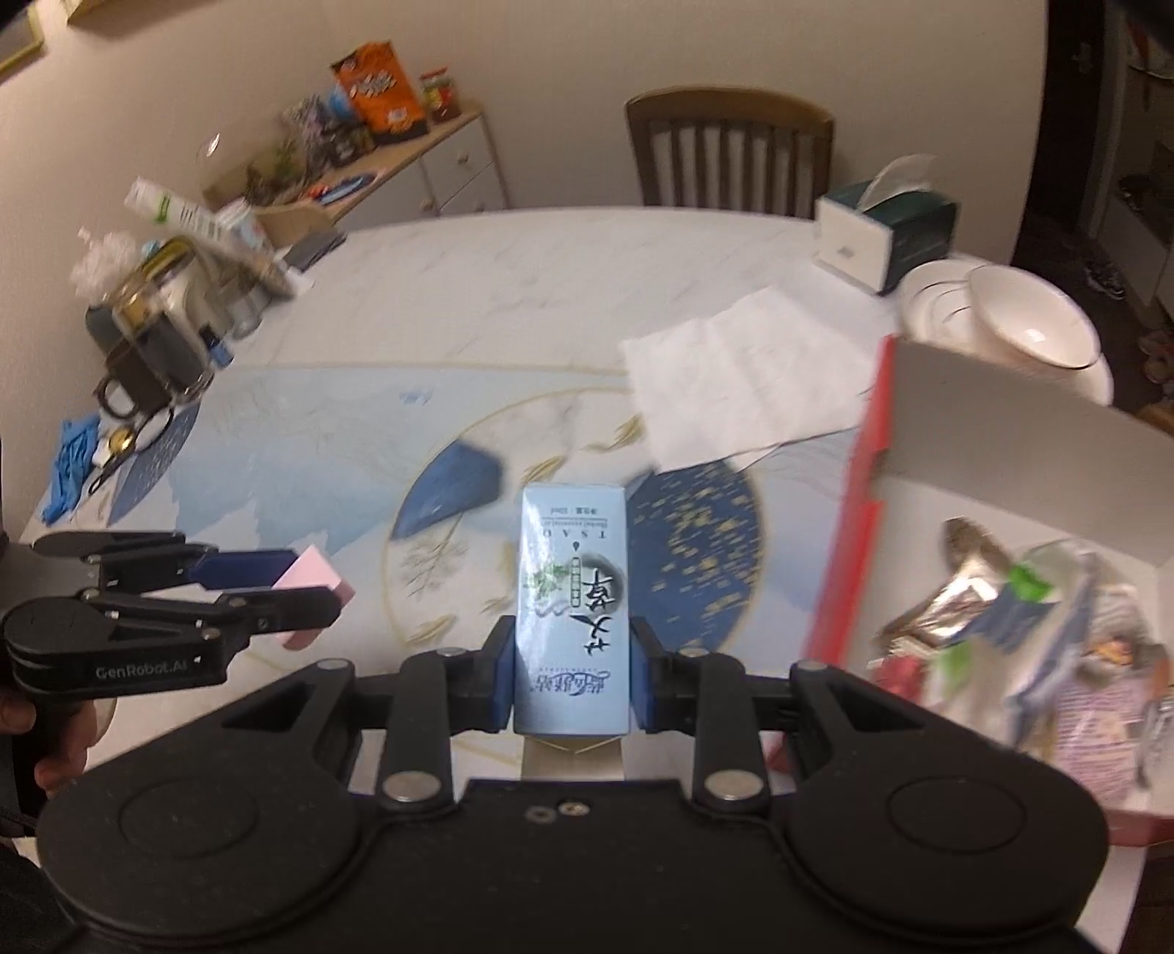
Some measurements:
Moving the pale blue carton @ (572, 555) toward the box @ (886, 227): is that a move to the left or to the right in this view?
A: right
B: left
A

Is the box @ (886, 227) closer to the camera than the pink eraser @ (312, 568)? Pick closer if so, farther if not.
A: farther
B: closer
A

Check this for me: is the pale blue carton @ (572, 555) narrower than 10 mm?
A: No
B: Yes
A

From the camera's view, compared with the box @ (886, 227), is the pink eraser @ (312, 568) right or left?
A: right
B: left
B

